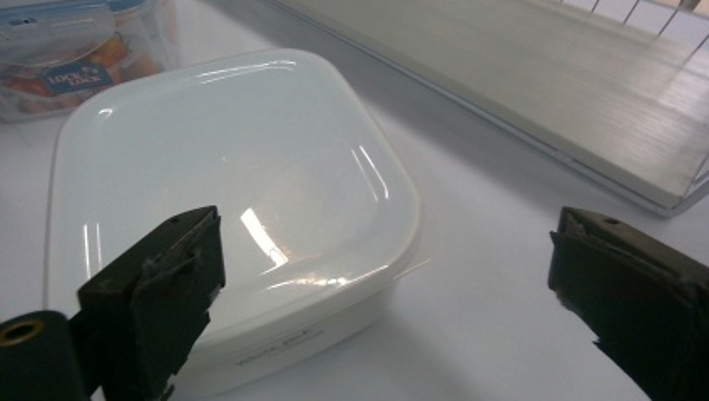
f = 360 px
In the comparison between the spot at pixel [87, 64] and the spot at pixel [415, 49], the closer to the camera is the spot at pixel [87, 64].
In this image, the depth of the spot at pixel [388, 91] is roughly 25.3 cm.
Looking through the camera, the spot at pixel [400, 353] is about 15.2 cm away.
